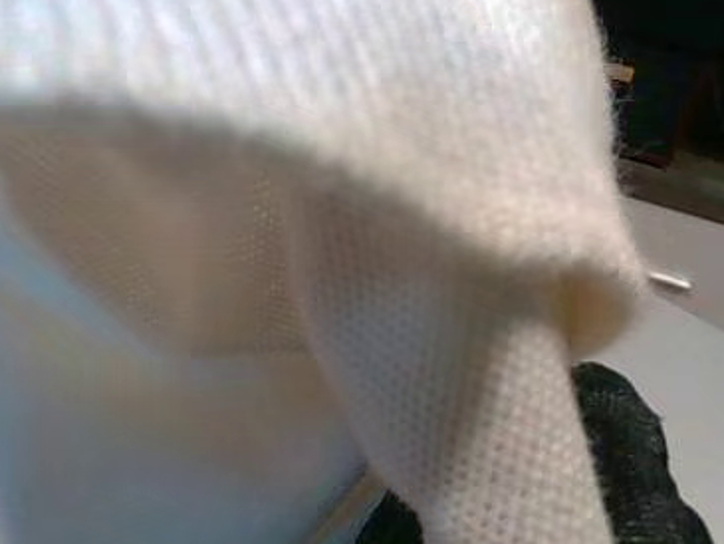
Q: Camera-to-pixel (673, 539) range (cm)?
A: 6.2 cm
Q: Please report the distance between the lens and pixel (203, 284). Use cm.
A: 7.1 cm
Q: Find the depth of pixel (677, 539). Use cm.
A: 6.2 cm
Q: What's the distance to pixel (260, 451) from the camera position (cm)?
A: 8.1 cm
Q: Estimate, in the real 3D scene, the distance from pixel (118, 475) to pixel (211, 290). Use cm.
A: 2.5 cm
Q: How far apart, point to point, are pixel (673, 539) and pixel (203, 284) (cm)?
A: 4.5 cm
Q: Please tell me the depth of pixel (118, 475) as seen from the camera. Use cm.
A: 8.3 cm
